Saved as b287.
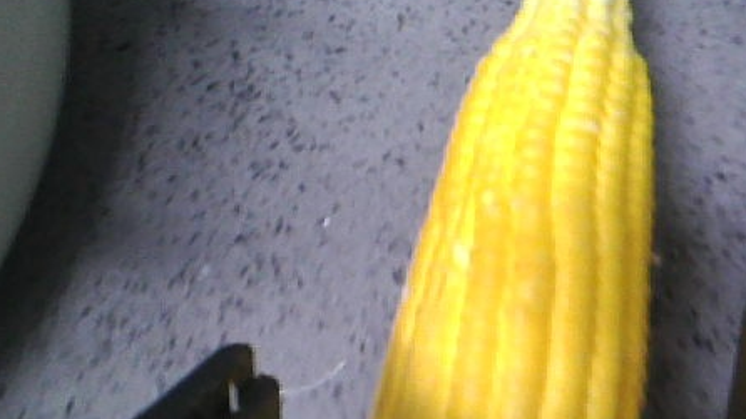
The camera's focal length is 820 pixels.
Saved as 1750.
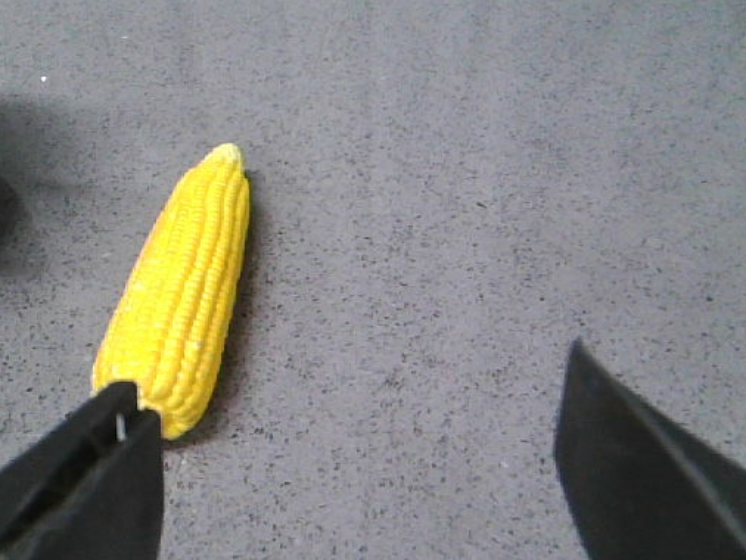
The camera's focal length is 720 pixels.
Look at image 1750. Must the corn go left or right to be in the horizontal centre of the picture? right
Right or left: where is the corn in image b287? right
